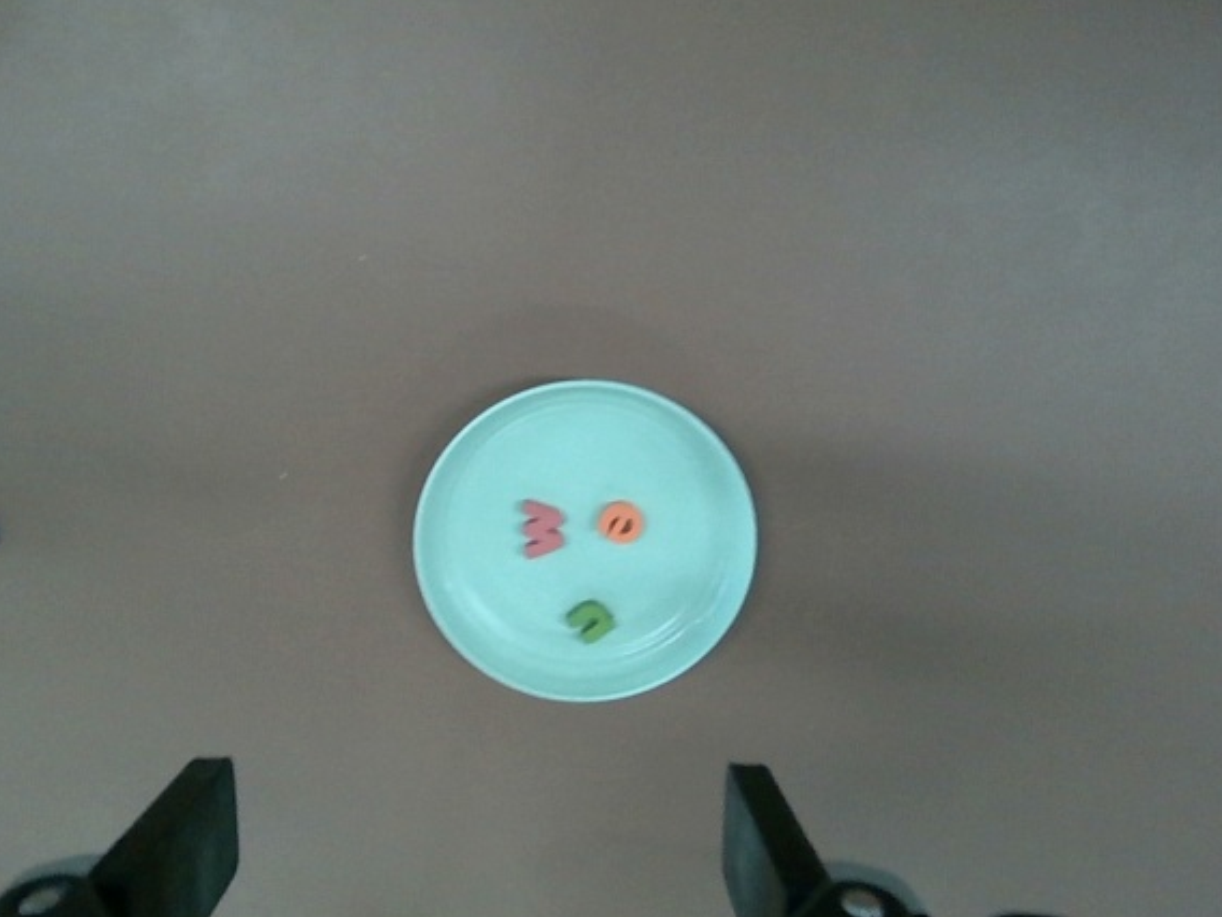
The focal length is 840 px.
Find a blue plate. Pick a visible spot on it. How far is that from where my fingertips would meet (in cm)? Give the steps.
Where the fingertips would meet: at (488, 782), depth ~ 16.4 cm
Blue plate: at (573, 448), depth ~ 48.7 cm
Ahead = object depth - fingertip depth = 48.7 - 16.4 = 32.3 cm
Right of the fingertips ~ 2.8 cm
Down from the fingertips ~ -7.7 cm
Total distance = sqrt(ahead**2 + right**2 + down**2) = sqrt(32.3**2 + 2.8**2 + (-7.7)**2) = 33.3 cm
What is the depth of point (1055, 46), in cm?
42.8
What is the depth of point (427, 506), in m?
0.481
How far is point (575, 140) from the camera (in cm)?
44.8
